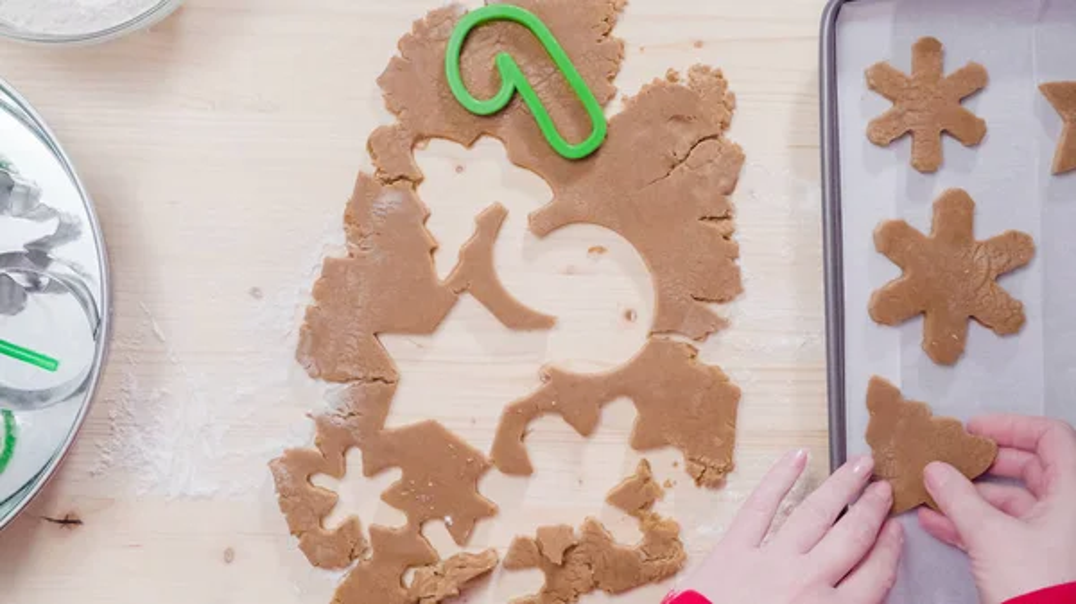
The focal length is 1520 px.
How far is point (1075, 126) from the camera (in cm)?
68.0
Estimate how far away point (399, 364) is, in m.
0.70
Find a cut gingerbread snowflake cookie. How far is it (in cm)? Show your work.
Position in the image: (949, 276)
Opposite edges: (924, 348), (974, 203)
Span in the image = sqrt((974 - 924)**2 + (348 - 203)**2) = 153 px
True span ~ 6.9 cm
Depth = focal length * true span / span in the image = 1520 * 6.9 / 153 = 68.5 cm
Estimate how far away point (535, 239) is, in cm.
70.6
